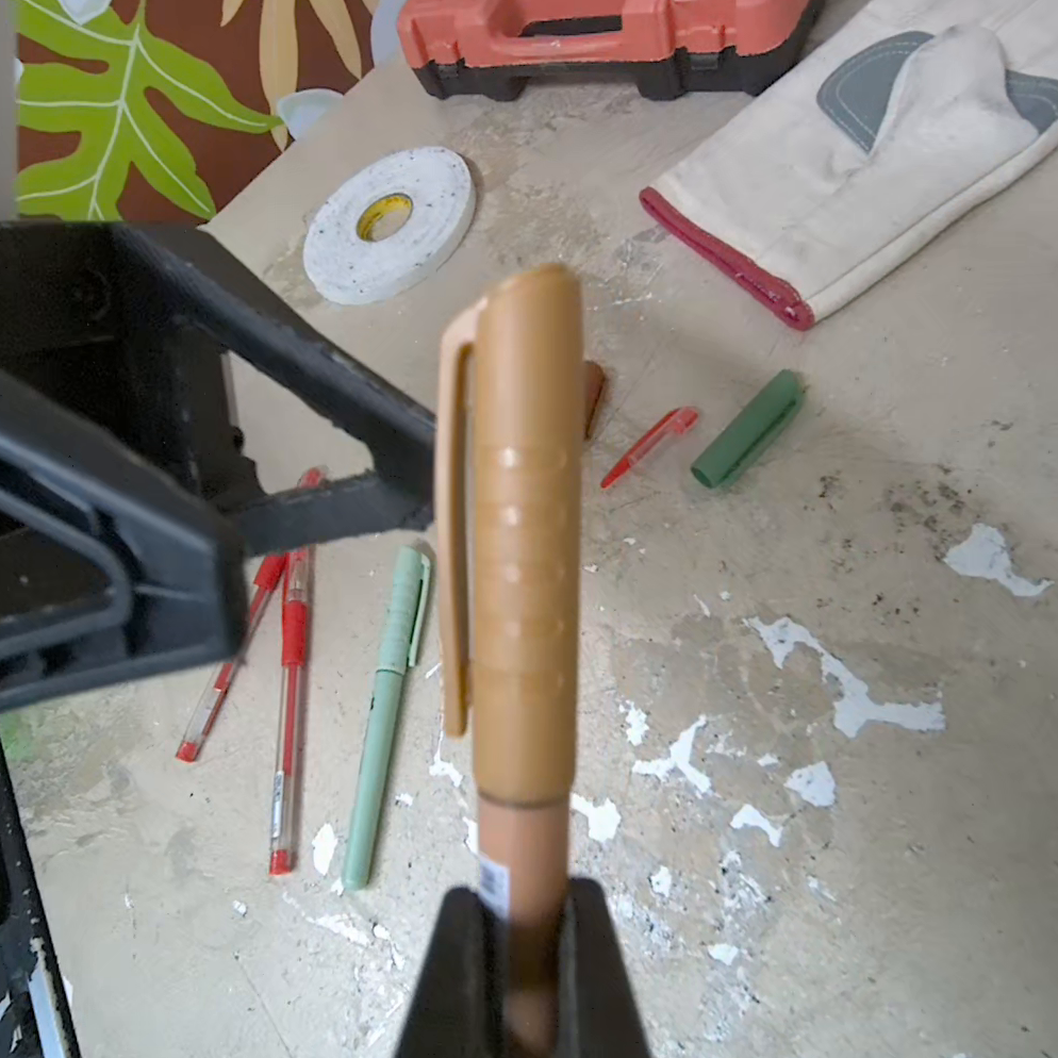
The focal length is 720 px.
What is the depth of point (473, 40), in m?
0.459
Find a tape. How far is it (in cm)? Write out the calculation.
Pixel: (389, 227)
Edge pixels: (311, 280), (468, 170)
Size in pixels = sqrt((468 - 311)^2 + (280 - 170)^2) = 192 px
Actual size: about 12.0 cm
Depth = focal length * actual size / size in pixels = 720 * 12.0 / 192 = 45.0 cm
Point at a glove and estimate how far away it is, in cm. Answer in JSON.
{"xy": [1027, 23], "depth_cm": 34.2}
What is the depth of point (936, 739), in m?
0.235
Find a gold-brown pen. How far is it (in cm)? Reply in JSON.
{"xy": [516, 337], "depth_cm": 7.9}
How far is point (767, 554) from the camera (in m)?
0.284
